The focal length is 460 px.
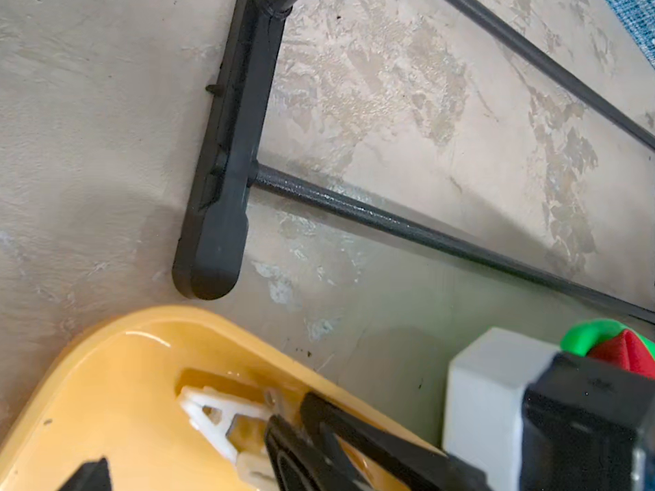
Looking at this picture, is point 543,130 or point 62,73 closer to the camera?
point 62,73

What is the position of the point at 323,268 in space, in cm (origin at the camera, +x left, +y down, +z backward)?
(0.4, 1.1, -28.3)

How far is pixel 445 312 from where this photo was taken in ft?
1.152

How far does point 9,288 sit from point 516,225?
360mm

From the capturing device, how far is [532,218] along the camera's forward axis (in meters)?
0.411

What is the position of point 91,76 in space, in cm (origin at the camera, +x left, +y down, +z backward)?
(11.1, -7.4, -19.8)

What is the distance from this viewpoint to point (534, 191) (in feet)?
1.354

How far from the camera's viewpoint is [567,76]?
0.436 meters

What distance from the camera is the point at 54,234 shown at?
194 millimetres

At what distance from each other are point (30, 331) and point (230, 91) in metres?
0.138

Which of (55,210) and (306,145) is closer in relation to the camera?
(55,210)

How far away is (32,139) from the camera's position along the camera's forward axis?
0.608ft

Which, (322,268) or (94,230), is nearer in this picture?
(94,230)

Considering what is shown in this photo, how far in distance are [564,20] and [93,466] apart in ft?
1.611

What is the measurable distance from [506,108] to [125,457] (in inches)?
13.89

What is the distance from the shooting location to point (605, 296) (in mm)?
473

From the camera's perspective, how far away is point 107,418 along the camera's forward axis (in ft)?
0.674

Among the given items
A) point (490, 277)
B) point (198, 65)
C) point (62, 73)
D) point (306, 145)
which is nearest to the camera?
point (62, 73)

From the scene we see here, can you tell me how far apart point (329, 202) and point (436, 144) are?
10.6 cm

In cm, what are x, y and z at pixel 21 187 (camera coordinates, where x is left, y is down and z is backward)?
(13.2, -2.3, -18.4)

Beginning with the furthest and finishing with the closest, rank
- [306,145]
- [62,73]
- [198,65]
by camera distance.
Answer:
1. [306,145]
2. [198,65]
3. [62,73]

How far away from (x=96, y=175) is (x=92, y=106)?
30 millimetres

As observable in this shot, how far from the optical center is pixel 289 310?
27.1 centimetres
